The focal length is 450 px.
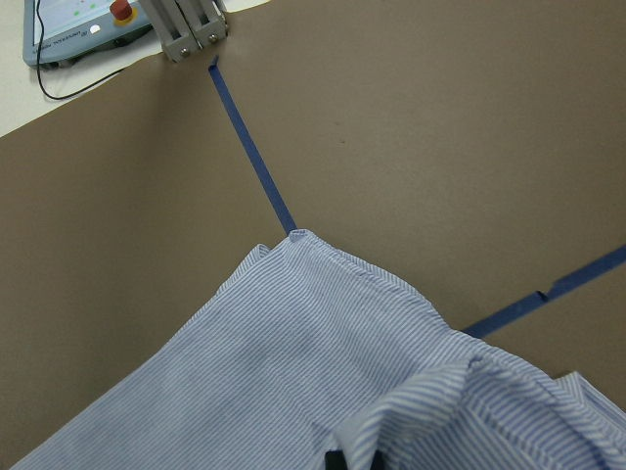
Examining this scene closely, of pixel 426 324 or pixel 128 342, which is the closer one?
pixel 426 324

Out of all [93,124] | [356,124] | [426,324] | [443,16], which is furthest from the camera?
[93,124]

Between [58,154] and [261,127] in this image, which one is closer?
[261,127]

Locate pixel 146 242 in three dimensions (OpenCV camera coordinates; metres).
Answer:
(-0.141, 0.007, 0.380)

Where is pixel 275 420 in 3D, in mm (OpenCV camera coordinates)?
(-24, 118, 285)

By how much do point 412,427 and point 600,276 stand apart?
18.1cm

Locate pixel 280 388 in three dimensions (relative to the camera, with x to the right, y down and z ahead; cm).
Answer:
(-2.2, 10.0, 29.3)

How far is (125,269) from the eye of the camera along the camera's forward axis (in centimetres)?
37.1

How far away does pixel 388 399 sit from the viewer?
0.19 m

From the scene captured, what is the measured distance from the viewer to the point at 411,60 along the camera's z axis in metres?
0.41

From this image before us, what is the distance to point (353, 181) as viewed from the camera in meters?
0.36

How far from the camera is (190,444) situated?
0.946 feet

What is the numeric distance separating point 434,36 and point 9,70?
2.184 feet

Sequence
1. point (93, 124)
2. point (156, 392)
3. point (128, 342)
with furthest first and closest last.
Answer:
1. point (93, 124)
2. point (128, 342)
3. point (156, 392)

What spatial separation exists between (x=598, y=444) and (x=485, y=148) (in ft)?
0.70

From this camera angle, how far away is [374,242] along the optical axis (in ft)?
1.11

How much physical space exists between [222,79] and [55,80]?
37.8 centimetres

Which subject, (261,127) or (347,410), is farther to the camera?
(261,127)

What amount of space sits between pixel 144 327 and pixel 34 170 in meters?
0.22

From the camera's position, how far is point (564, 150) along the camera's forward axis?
13.31 inches

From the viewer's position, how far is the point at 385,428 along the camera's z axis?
0.19 meters

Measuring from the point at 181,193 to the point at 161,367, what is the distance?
0.15 m

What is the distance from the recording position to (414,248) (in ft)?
1.08
